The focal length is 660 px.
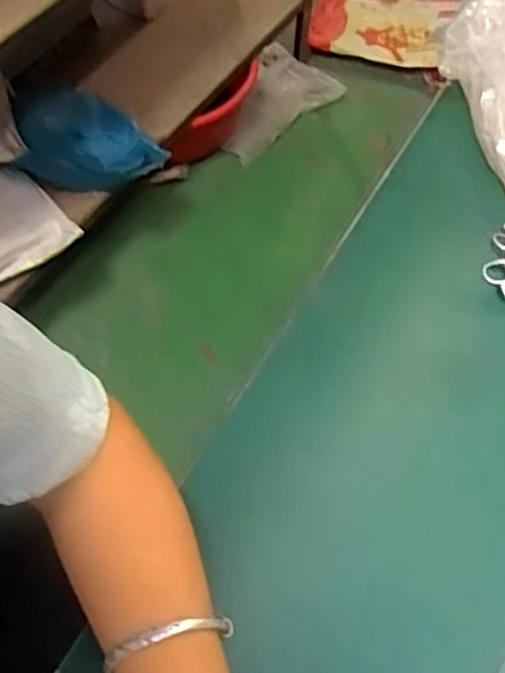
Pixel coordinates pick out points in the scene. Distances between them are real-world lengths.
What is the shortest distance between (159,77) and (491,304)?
111.9cm

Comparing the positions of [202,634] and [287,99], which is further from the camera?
[287,99]

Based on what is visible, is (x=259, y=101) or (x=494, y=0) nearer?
(x=494, y=0)

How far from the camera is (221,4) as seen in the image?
164.0 centimetres

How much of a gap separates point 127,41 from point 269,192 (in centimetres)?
46.1

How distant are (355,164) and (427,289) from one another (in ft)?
3.707

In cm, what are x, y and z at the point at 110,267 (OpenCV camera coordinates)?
(-30.0, -14.5, 140.1)

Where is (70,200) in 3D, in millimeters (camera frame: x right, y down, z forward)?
(-343, -256, 1254)

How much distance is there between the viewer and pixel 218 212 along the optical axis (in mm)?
1479

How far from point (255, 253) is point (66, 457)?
42.04 inches

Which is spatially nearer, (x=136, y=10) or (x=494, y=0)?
(x=494, y=0)

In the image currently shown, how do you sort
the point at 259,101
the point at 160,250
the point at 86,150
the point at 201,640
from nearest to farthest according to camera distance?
the point at 201,640, the point at 86,150, the point at 160,250, the point at 259,101

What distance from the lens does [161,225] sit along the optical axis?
1.443 meters

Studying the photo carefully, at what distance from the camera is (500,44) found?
574 mm

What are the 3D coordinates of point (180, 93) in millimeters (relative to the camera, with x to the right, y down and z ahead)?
(-154, -514, 1421)

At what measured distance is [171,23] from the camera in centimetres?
159.7

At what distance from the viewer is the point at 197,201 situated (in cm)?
150.1

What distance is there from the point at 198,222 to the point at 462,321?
99.8 cm

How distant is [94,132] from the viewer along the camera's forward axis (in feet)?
3.925

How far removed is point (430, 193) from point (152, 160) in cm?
76.9

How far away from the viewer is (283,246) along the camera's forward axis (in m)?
1.365

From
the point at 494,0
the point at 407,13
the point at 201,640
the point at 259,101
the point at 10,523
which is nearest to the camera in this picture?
the point at 201,640

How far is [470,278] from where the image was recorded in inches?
20.96
